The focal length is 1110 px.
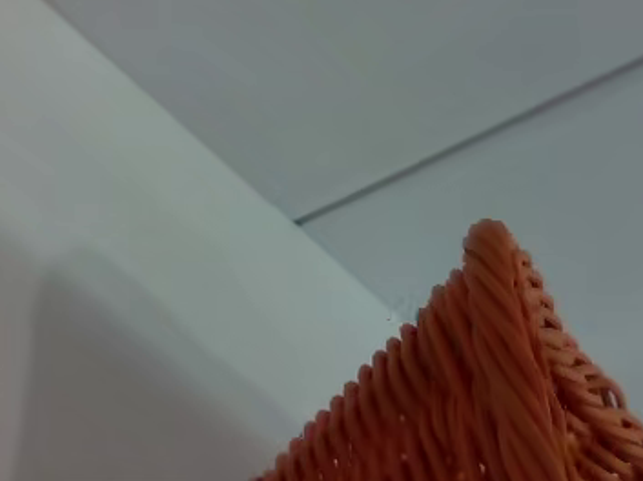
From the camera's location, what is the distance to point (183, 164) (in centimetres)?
41.2

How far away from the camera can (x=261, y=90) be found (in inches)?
16.77

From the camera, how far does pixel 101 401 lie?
0.958 feet

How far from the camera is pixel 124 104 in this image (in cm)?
38.9

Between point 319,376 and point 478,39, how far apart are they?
0.480ft

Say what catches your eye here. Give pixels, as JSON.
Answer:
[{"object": "orange basket", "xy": [503, 469]}]

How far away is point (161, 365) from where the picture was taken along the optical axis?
12.96 inches

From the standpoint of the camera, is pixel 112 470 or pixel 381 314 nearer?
pixel 112 470

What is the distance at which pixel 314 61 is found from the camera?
1.373 ft

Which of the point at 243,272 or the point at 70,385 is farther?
the point at 243,272

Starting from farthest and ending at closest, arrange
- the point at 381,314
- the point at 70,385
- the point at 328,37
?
the point at 381,314 → the point at 328,37 → the point at 70,385

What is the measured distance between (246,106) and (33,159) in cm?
13.3

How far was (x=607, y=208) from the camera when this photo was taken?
1.787ft

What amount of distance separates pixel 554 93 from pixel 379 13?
99 millimetres

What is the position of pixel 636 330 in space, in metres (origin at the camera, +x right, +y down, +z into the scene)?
(0.183, 0.052, 0.660)

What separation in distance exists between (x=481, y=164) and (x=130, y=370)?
0.233 metres

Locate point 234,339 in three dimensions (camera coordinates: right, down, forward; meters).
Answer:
(-0.030, 0.034, 0.385)

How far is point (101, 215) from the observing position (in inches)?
13.17
